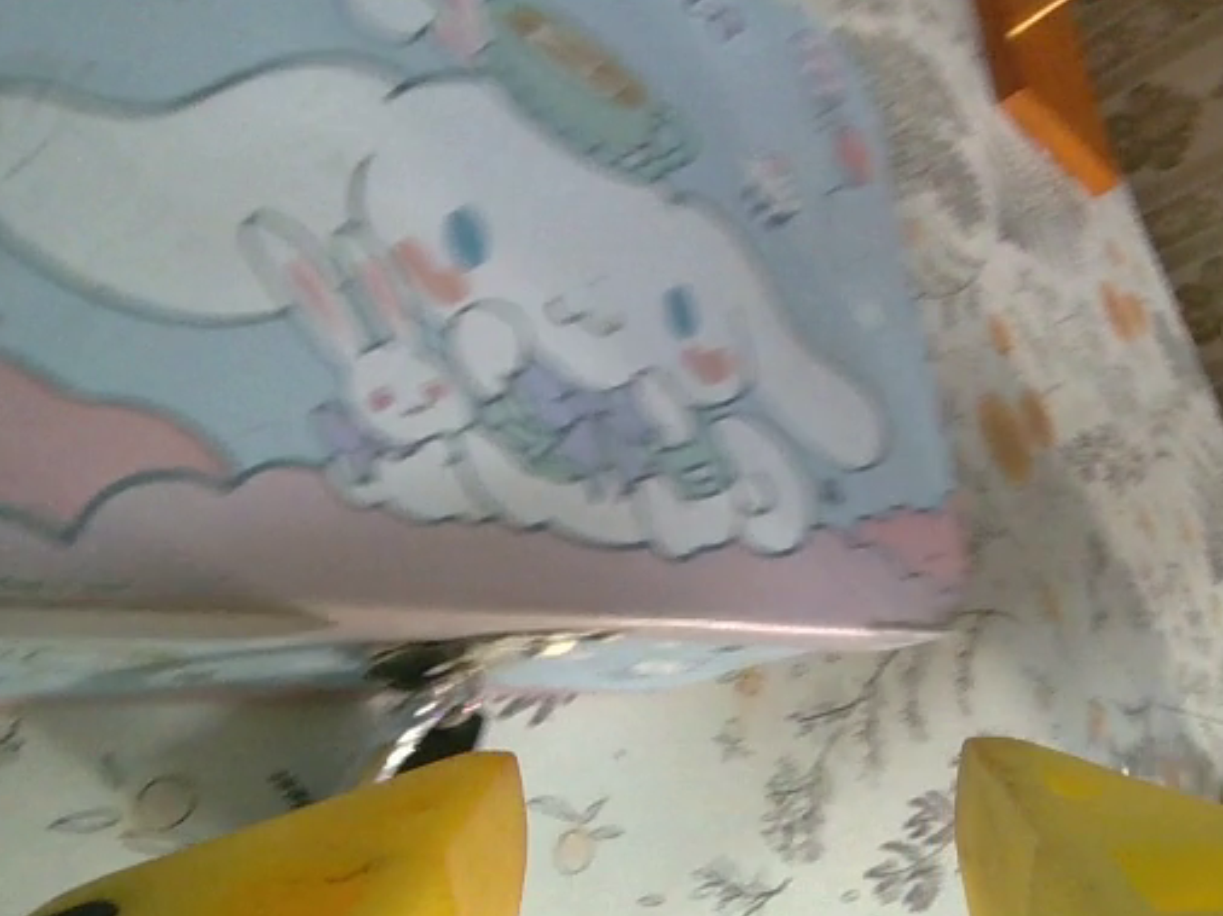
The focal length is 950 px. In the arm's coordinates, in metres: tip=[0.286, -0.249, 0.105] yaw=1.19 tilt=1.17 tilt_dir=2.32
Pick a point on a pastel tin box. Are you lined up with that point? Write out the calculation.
Pastel tin box: pixel (421, 271)
Spot straight below the gripper: (641, 813)
Offset right in the image ≈ -0.037 m
Offset up in the image ≈ 0.053 m
Image right, in the arm's axes = (cos(yaw), sin(yaw)) = (cos(1.19), sin(1.19)) = (0.372, 0.928)
Image up, in the arm's axes = (-sin(yaw), cos(yaw)) = (-0.928, 0.372)
Move = offset right × image right + offset up × image up = -0.037 × (0.372, 0.928) + 0.053 × (-0.928, 0.372) = (-0.063, -0.015) m
New position = tip + move = (0.286, -0.249) + (-0.063, -0.015) = (0.223, -0.264) m
Length of the move = √((-0.063)² + (-0.015)²) = 0.065 m
Lined up (within 0.02 m)? 0.065 ≥ 0.02, so no
